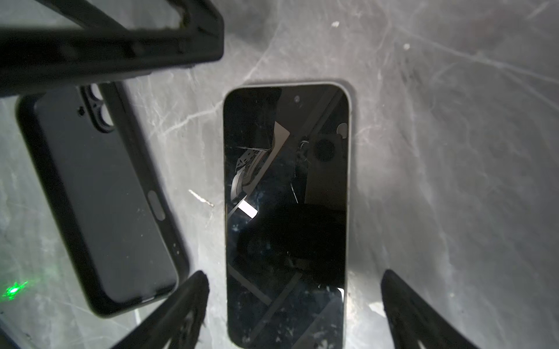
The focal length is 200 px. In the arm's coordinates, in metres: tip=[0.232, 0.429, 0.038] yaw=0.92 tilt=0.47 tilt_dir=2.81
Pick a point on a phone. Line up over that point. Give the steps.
Phone: at (285, 211)
Where the gripper would land: (296, 256)
Gap right in the image ≈ -0.006 m
Gap up in the image ≈ 0.026 m
Image right, in the arm's axes = (cos(yaw), sin(yaw)) = (cos(0.92), sin(0.92)) = (0.606, 0.796)
Image up, in the arm's axes = (-sin(yaw), cos(yaw)) = (-0.796, 0.606)
Move = gap right * image right + gap up * image up = -0.006 * (0.606, 0.796) + 0.026 * (-0.796, 0.606) = (-0.024, 0.011) m
Target = tip + move = (0.232, 0.429) + (-0.024, 0.011) = (0.208, 0.440) m
Length of the move = sqrt((-0.024)^2 + 0.011^2) = 0.026 m
Lined up before the move (within 0.02 m)? 0.026 >= 0.02, so no
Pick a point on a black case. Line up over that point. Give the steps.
Black case: at (100, 196)
Where the gripper would land: (296, 256)
Gap right in the image ≈ -0.136 m
Gap up in the image ≈ 0.033 m
Image right, in the arm's axes = (cos(yaw), sin(yaw)) = (cos(0.92), sin(0.92)) = (0.606, 0.796)
Image up, in the arm's axes = (-sin(yaw), cos(yaw)) = (-0.796, 0.606)
Move = gap right * image right + gap up * image up = -0.136 * (0.606, 0.796) + 0.033 * (-0.796, 0.606) = (-0.109, -0.088) m
Target = tip + move = (0.232, 0.429) + (-0.109, -0.088) = (0.123, 0.341) m
Length of the move = sqrt((-0.109)^2 + (-0.088)^2) = 0.140 m
Lined up before the move (within 0.02 m)? 0.140 >= 0.02, so no
